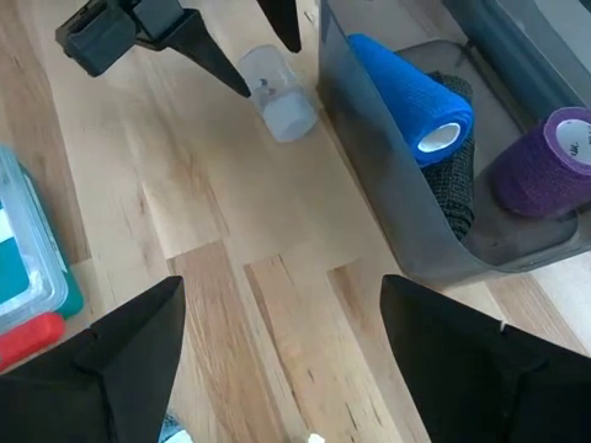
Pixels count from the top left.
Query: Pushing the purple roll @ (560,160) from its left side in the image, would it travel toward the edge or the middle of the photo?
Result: the edge
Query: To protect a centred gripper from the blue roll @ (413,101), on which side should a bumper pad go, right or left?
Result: right
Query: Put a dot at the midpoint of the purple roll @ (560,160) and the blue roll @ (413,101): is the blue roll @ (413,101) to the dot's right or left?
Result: left
